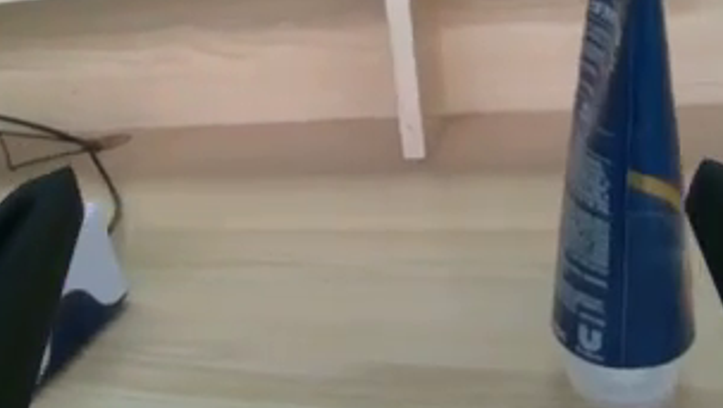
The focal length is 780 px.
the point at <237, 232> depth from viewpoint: 21.2 inches
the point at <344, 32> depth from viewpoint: 26.8 inches
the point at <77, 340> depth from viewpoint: 16.8 inches
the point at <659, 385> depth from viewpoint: 12.1 inches
